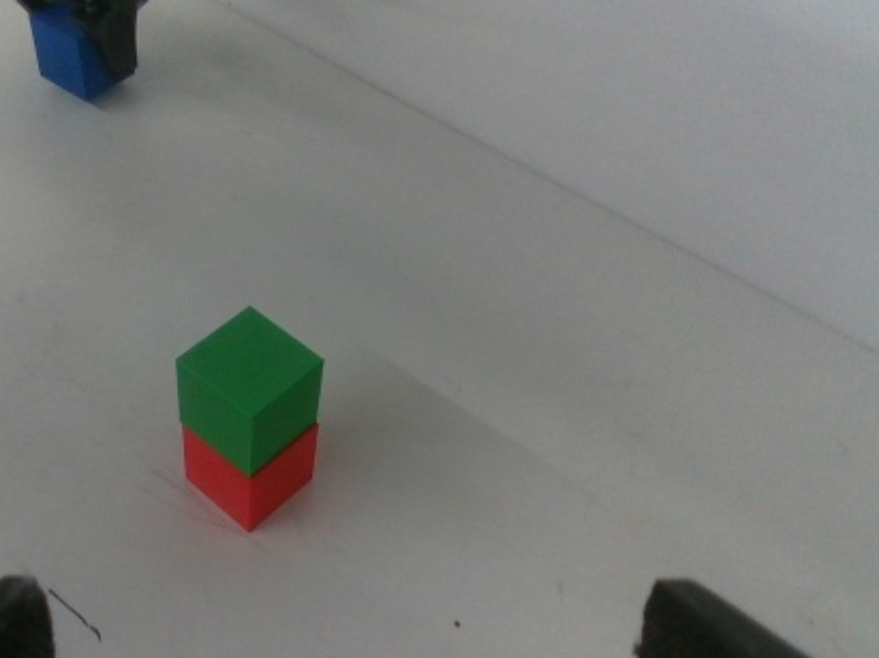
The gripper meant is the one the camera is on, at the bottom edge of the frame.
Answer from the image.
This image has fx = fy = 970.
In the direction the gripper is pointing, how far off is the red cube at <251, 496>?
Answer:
0.340 m from the fingertips.
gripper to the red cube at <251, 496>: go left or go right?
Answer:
My answer: left.
